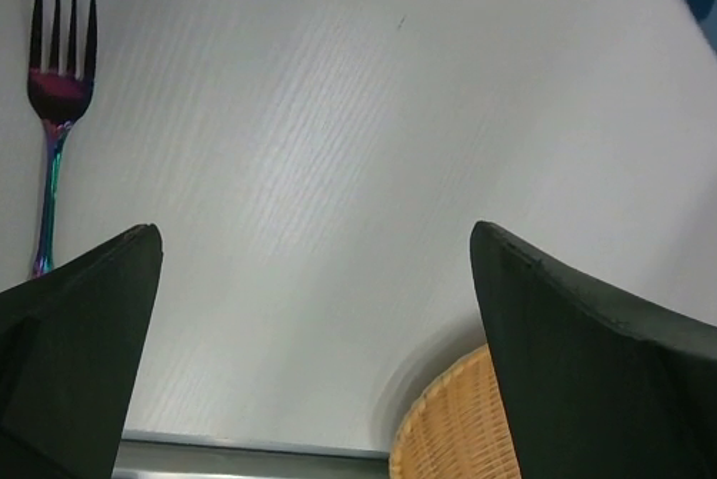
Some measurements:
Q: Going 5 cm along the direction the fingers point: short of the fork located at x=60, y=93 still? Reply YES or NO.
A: YES
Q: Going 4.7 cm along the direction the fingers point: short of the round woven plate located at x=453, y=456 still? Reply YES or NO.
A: NO
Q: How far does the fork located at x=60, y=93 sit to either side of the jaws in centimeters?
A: 10.9 cm to the left, more or less.
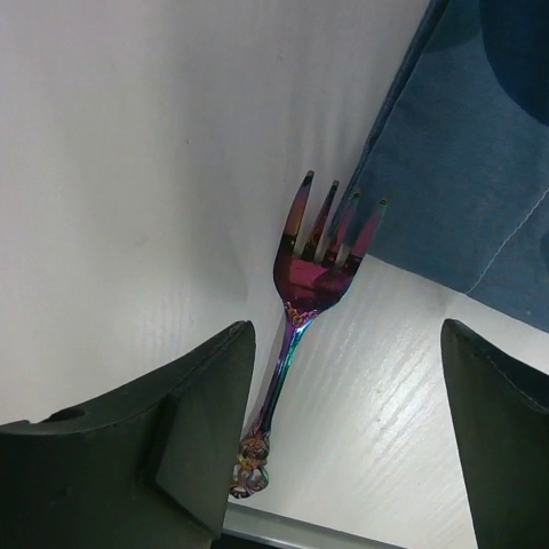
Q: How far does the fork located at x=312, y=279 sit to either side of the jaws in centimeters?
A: 1.1 cm to the left, more or less.
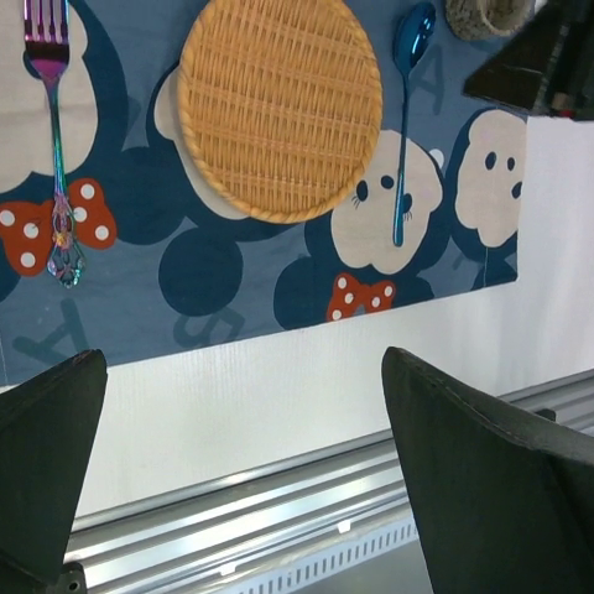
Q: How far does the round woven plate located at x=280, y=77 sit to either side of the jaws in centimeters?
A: 2.8 cm to the right, more or less.
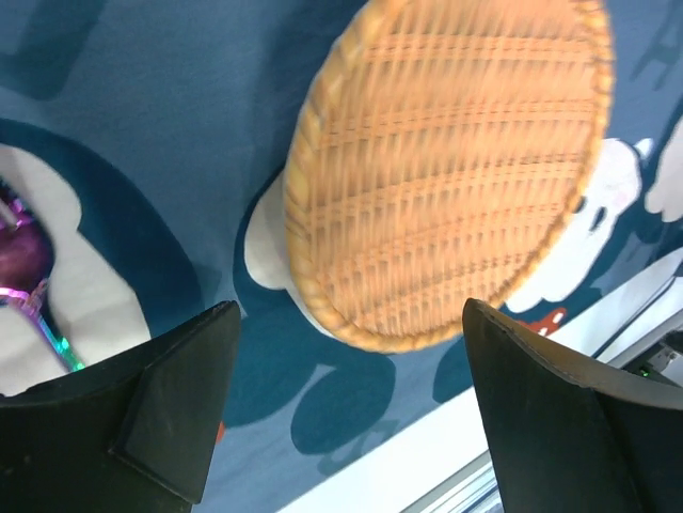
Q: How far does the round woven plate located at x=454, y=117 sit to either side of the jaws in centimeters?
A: 4.3 cm to the right, more or less.
